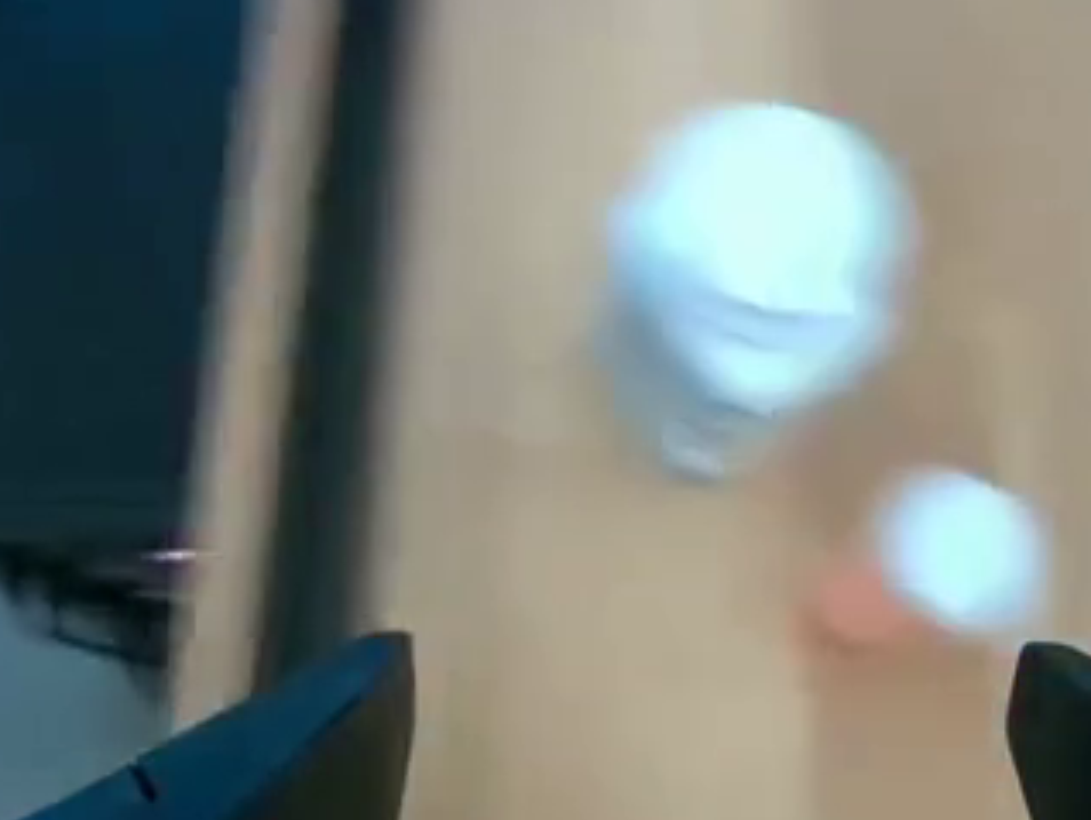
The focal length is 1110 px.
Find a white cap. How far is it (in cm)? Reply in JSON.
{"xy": [962, 543], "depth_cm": 19.5}
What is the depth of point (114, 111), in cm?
66.7
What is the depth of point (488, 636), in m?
0.244
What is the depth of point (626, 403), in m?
0.261
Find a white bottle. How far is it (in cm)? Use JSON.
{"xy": [763, 214], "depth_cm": 18.4}
